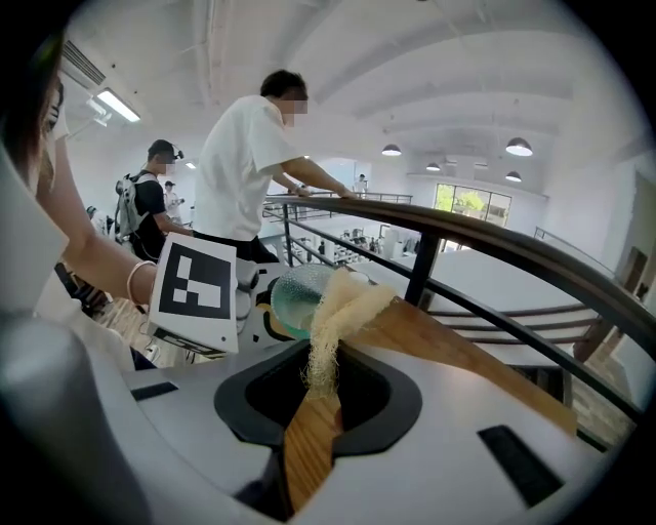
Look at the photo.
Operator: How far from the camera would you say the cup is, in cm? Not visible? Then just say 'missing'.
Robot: 17.0 cm.
